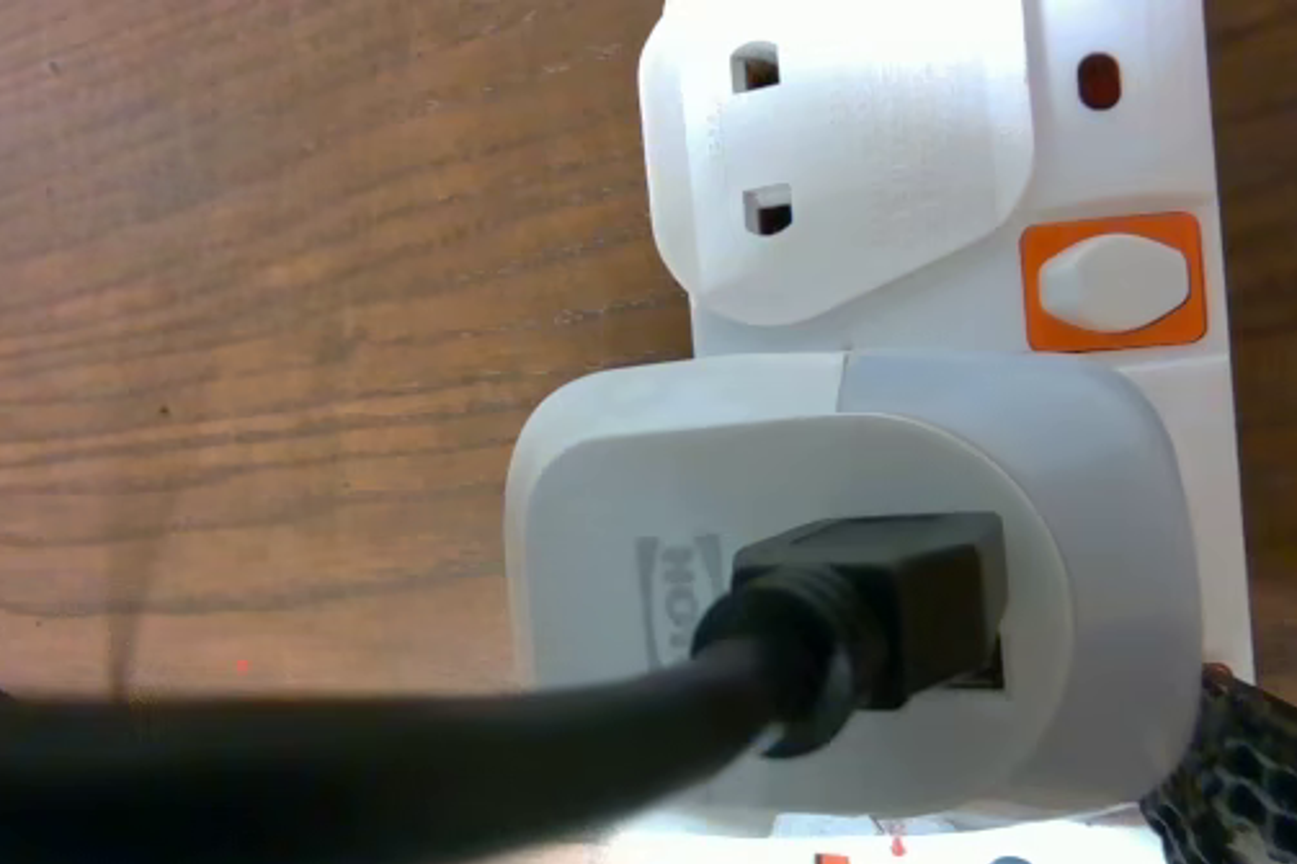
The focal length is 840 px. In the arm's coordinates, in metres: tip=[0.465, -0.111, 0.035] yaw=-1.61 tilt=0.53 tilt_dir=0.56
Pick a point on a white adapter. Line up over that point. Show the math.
White adapter: pixel (692, 455)
Where the gripper would land: (696, 767)
Gap right in the picture ~ 0.005 m
Gap up in the picture ~ 0.036 m
Picture right, in the arm's axes = (cos(yaw), sin(yaw)) = (cos(-1.61), sin(-1.61)) = (-0.039, -0.999)
Picture up, in the arm's axes = (-sin(yaw), cos(yaw)) = (0.999, -0.039)
Move = gap right * picture right + gap up * picture up = 0.005 * (-0.039, -0.999) + 0.036 * (0.999, -0.039) = (0.036, -0.006) m
Target = tip + move = (0.465, -0.111) + (0.036, -0.006) = (0.501, -0.117) m
Length of the move = sqrt(0.036**2 + (-0.006)**2) = 0.036 m
Lined up before moving (within 0.02 m)? 0.036 >= 0.02, so no
